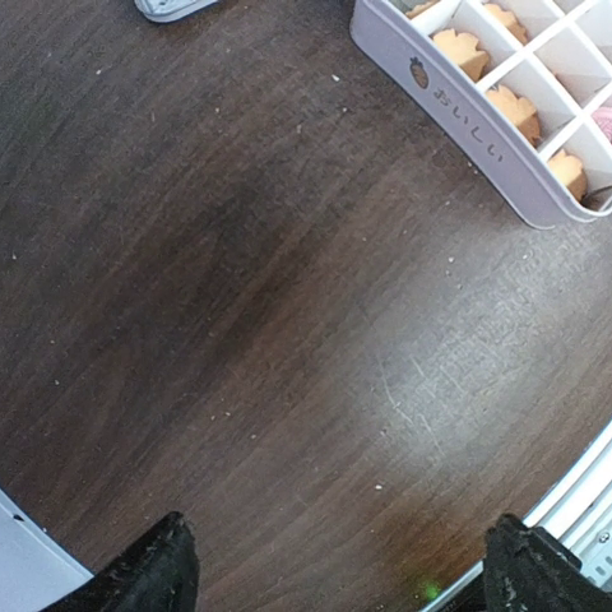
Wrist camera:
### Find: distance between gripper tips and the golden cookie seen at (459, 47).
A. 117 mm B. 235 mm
B

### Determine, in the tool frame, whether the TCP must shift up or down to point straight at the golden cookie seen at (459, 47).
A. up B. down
A

